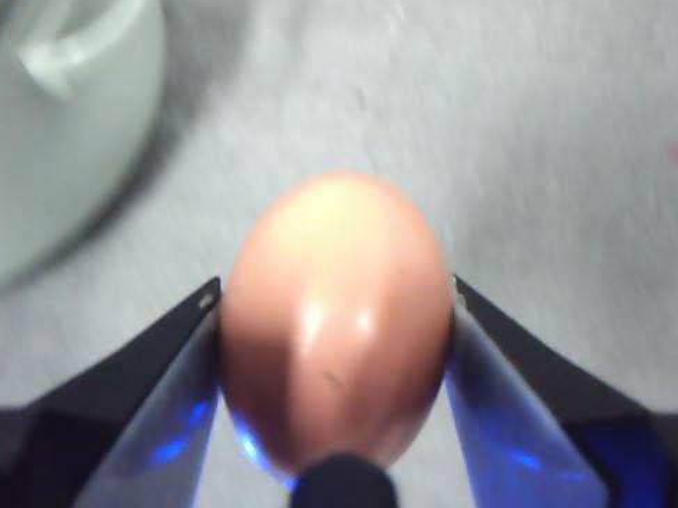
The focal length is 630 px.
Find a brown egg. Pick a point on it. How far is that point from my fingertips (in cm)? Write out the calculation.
Where the fingertips would meet: pixel (333, 293), depth ≈ 13.4 cm
Brown egg: pixel (337, 306), depth ≈ 9.9 cm
Forward = object depth − fingertip depth = 9.9 − 13.4 = -3.5 cm
Right of the fingertips ≈ 0.1 cm
Down from the fingertips ≈ -0.5 cm
Distance = √(forward² + right² + down²) = √((-3.5)² + 0.1² + (-0.5)²) = 3.5 cm
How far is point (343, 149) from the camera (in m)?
0.332
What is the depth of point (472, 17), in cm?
35.1
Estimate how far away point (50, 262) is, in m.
0.329
